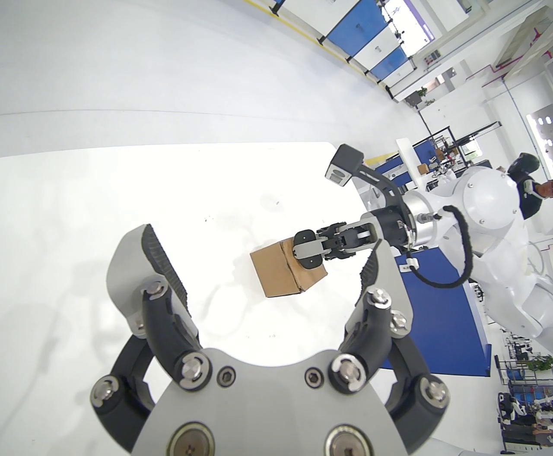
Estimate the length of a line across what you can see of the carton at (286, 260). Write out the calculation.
Actual size ≈ 8.2 cm
Edges: (279, 241), (299, 293)
Apparent size = √((299 - 279)² + (293 - 241)²) = 56 px
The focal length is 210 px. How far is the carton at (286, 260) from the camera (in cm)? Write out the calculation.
Depth = focal length × actual size / apparent size = 210 × 8.2 / 56 = 30.7 cm
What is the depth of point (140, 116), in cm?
108.4
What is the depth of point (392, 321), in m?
0.08
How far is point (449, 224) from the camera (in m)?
0.25
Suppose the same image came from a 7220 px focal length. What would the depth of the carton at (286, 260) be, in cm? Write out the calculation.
Depth = focal length × actual size / apparent size = 7220 × 8.2 / 56 = 1057.2 cm
